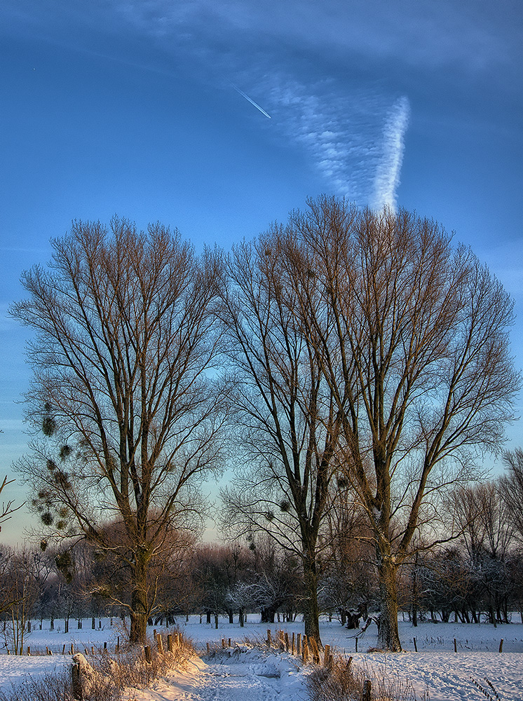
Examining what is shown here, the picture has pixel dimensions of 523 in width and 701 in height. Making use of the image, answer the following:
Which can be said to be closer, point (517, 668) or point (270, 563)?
point (517, 668)

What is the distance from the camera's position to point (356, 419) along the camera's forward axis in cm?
1811

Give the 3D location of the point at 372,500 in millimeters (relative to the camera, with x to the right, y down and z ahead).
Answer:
(3659, 4928, 17234)

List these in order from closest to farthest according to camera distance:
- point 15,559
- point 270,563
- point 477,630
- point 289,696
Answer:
point 289,696
point 15,559
point 477,630
point 270,563

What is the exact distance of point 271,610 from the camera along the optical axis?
177ft

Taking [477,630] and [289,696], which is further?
[477,630]

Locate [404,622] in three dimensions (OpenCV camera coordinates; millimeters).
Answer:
(15443, 29482, 56656)

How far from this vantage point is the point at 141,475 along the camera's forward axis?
17594mm

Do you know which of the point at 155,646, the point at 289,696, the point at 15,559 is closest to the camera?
the point at 289,696

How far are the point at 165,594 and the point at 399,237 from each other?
136 feet

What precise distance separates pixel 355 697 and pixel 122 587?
36.0 ft

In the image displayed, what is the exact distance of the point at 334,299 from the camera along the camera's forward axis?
18.1 meters

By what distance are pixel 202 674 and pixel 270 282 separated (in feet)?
42.0

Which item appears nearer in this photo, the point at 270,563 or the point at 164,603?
the point at 164,603

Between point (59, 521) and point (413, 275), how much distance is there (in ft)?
46.0

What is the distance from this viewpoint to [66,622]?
54.2m

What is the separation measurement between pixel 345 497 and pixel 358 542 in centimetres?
278

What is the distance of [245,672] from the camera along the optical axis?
16391 mm

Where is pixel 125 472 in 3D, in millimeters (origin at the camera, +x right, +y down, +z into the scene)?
(-4459, 4021, 17203)

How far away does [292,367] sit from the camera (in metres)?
18.9

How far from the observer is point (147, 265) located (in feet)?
61.1

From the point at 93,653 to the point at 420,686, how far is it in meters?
8.57

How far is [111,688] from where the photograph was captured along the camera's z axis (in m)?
9.72
